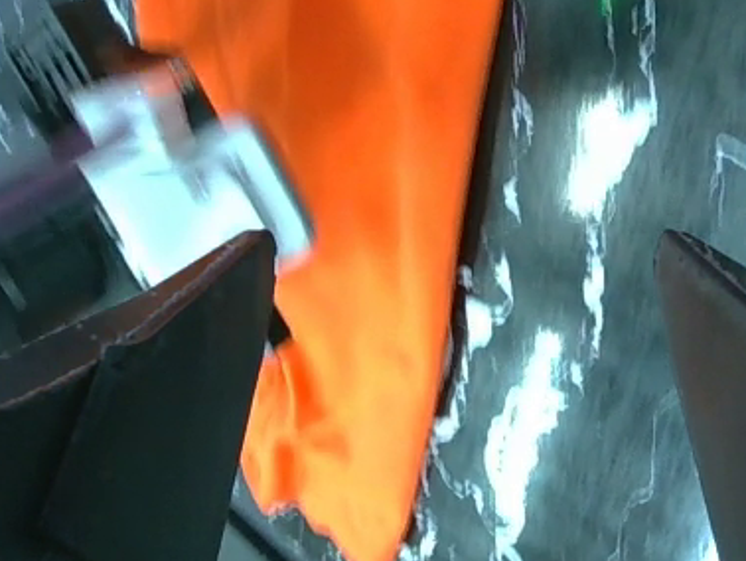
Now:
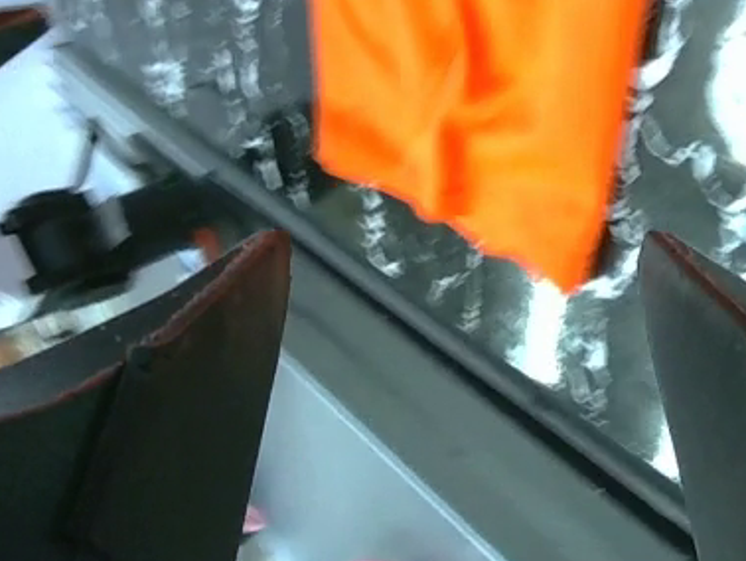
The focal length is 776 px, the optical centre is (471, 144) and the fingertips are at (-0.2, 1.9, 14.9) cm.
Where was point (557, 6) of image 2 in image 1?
[368, 376]
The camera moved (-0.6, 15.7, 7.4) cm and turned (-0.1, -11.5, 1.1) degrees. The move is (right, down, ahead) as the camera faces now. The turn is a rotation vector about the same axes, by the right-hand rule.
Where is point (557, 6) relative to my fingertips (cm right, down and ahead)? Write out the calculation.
Match in image 1: (368, 376)
Lens distortion: small
Without the rotation = (368, 376) rotated by (0.1, 11.5, -1.1) degrees = (529, 374)
Parallax in y = 374 − 6 = 368 px
Pixels from centre = 374 − 144 = 230 px
Depth = (focal length × move down − pixels from centre × move ahead) ÷ parallax = (776 × 15.7 − 230 × 7.4) ÷ 368 = (12183.2 − 1702) ÷ 368 = 10481.2 ÷ 368 = 28.5 cm
Right of the camera = (x − centre x) × depth ÷ focal length = (557 − 471) × 28.5 ÷ 776 = 3.2 cm
Down from the camera = (y − centre y) × depth ÷ focal length = (6 − 144) × 28.5 ÷ 776 = -5.1 cm
From the fingertips = (right, down, depth) − fingertips = (3.2, -5.1, 28.5) − (-0.2, 1.9, 14.9) = (3.4, -7.0, 13.6) cm
Between the fingers? no
